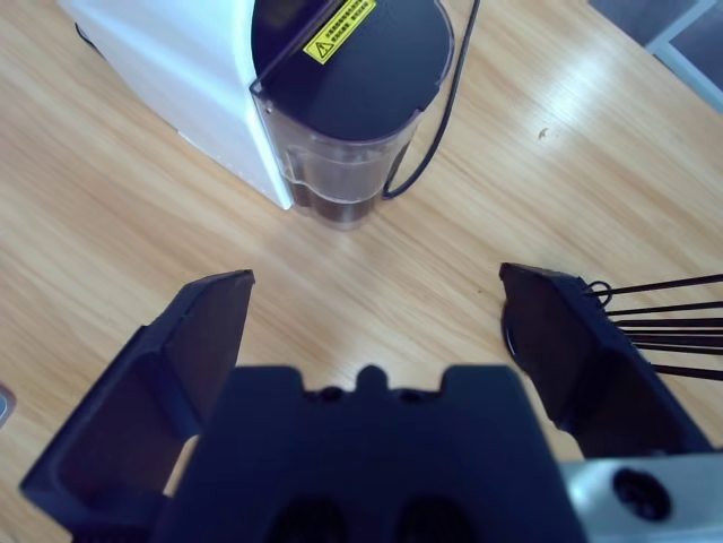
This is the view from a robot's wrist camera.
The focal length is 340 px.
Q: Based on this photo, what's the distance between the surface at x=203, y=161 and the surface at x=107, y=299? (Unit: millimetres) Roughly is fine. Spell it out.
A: One hundred fifty millimetres.
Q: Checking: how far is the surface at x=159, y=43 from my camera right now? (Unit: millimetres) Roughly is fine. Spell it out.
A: One hundred sixty-six millimetres.
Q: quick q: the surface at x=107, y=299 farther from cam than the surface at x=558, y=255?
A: Nope.
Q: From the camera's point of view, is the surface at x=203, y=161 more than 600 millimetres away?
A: Nope.
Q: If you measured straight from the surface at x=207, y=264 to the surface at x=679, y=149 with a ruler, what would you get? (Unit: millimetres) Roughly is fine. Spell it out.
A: Five hundred thirty-three millimetres.
